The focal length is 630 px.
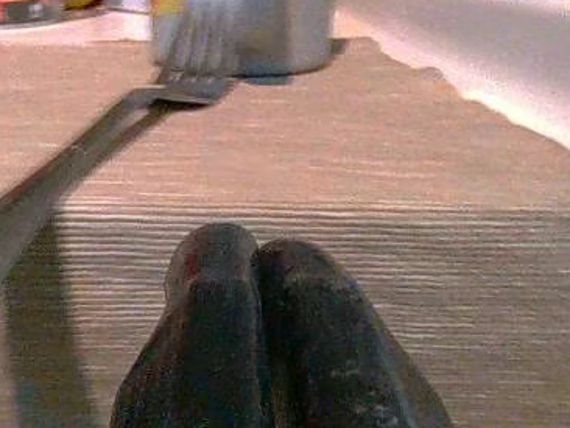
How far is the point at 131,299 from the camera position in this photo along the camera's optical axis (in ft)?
0.423

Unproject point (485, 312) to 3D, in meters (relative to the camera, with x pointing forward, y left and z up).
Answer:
(0.140, -0.042, -0.021)

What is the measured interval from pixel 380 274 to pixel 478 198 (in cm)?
2.6

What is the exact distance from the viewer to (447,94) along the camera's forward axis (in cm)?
22.3

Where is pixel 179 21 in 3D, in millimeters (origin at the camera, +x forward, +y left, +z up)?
(238, 40, 73)

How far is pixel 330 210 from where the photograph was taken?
0.129 metres

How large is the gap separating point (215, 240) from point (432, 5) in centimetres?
23.9

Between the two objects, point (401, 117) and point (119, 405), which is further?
point (401, 117)

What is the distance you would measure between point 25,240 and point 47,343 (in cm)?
3.4

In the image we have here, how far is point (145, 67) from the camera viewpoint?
0.839 ft

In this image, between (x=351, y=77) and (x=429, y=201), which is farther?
(x=351, y=77)

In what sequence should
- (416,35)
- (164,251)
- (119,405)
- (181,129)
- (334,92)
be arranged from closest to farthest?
(119,405)
(164,251)
(181,129)
(334,92)
(416,35)

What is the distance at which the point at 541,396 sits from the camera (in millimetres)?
153

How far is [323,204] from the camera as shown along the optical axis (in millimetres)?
130

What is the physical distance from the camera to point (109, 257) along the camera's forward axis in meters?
0.125

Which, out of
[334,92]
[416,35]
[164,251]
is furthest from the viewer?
[416,35]

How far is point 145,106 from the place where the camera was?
18.9cm

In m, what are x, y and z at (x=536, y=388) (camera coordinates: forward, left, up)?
(0.151, -0.057, -0.040)

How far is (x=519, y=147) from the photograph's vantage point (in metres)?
0.169

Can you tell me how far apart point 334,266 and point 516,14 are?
17.5 centimetres

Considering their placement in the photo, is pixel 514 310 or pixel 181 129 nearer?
pixel 514 310

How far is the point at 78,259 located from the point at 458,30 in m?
0.201
